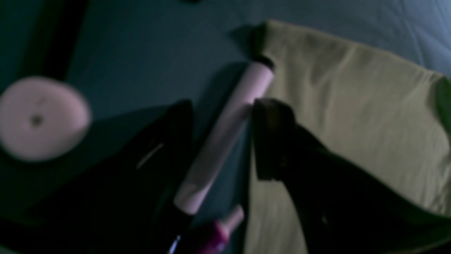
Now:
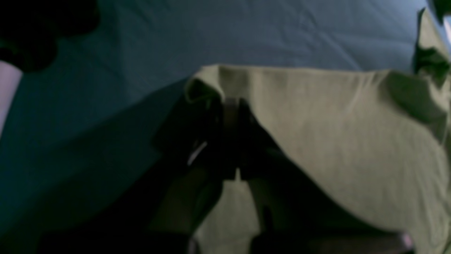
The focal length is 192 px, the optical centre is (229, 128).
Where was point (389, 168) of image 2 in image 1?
[414, 158]
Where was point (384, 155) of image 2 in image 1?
[414, 146]
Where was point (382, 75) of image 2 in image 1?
[437, 77]
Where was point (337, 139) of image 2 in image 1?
[387, 122]
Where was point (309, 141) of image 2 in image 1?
[368, 117]
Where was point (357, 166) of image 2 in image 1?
[393, 149]
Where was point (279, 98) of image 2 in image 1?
[359, 73]
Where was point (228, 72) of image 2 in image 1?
[330, 38]
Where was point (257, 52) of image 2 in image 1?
[354, 24]
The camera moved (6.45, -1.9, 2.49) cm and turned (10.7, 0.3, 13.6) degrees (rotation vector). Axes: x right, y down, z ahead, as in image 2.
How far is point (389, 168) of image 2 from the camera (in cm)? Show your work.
Same point in image 1: (414, 158)
Lens distortion: small
With the camera's turn undone = (414, 158) rotated by (-10.7, -0.3, -13.6) degrees = (423, 149)
Parallax in x = 423 − 389 = 34 px
Pixels from centre = 423 − 229 = 194 px
Depth = (focal length × move right − pixels from centre × move ahead) / parallax = (192 × 6.45 − 194 × 2.49) / 34 = (1238.4 − 483.06) / 34 = 755.34 / 34 = 22.2 cm
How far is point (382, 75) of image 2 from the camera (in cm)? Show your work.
Same point in image 1: (437, 77)
Lens distortion: too large to triangulate
Depth by eye ≈ 22.8 cm
